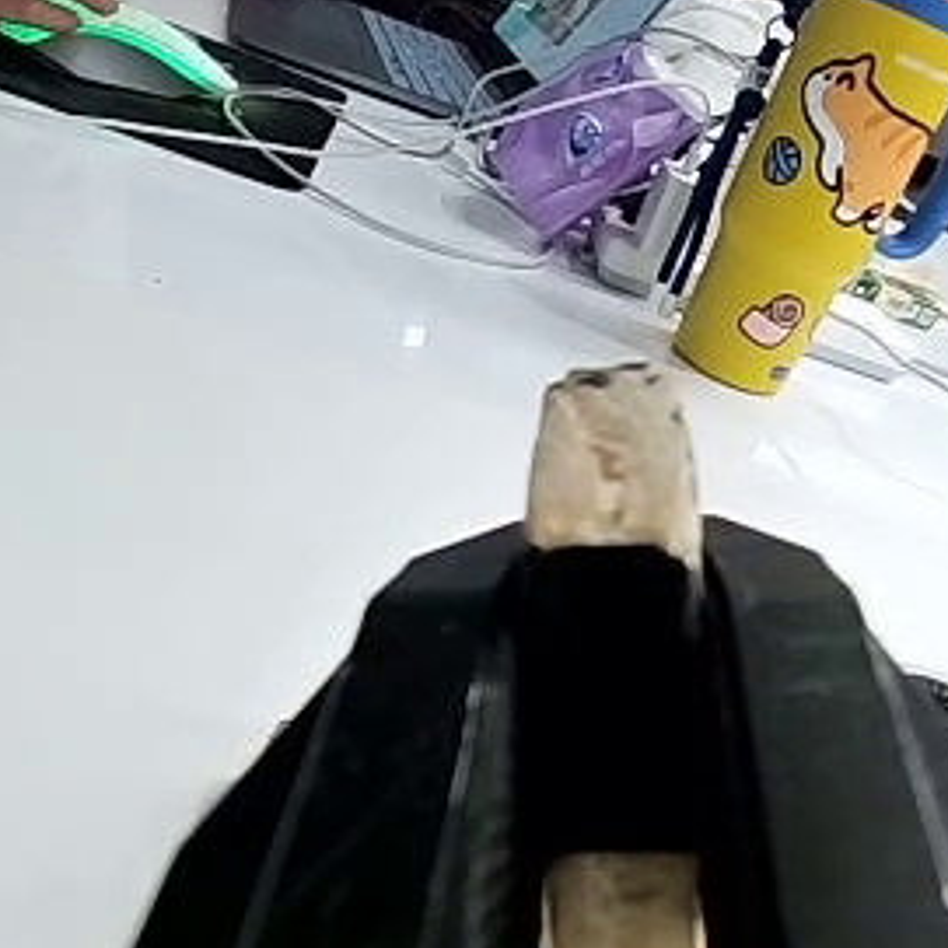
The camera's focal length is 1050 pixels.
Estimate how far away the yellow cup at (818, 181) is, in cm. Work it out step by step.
True span ≈ 7.6 cm
Edges: (748, 147), (886, 215)
Span in the image = √((886 − 748)² + (215 − 147)²) = 154 px
Distance = focal length × true span / span in the image = 1050 × 7.6 / 154 = 51.8 cm
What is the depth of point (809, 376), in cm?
63.6
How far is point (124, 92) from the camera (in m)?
0.567
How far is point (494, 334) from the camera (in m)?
0.491
